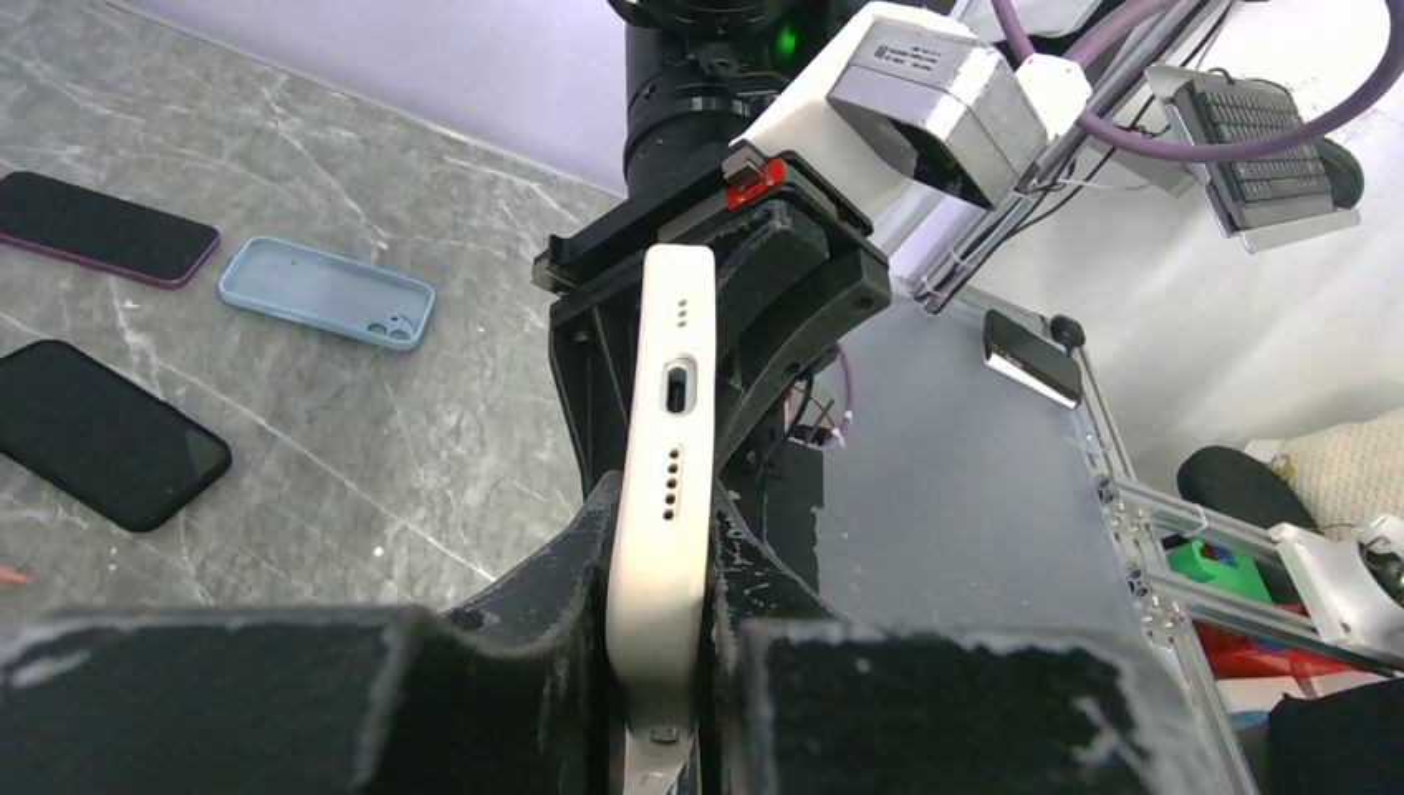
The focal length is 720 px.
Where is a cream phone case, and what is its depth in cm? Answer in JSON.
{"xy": [666, 414], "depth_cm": 10.2}
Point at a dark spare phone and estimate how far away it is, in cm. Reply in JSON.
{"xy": [103, 433], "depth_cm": 45.3}
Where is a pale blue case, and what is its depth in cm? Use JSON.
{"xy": [328, 293], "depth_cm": 58.9}
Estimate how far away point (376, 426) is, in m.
0.54
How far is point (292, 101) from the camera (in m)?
0.71
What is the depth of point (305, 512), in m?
0.48
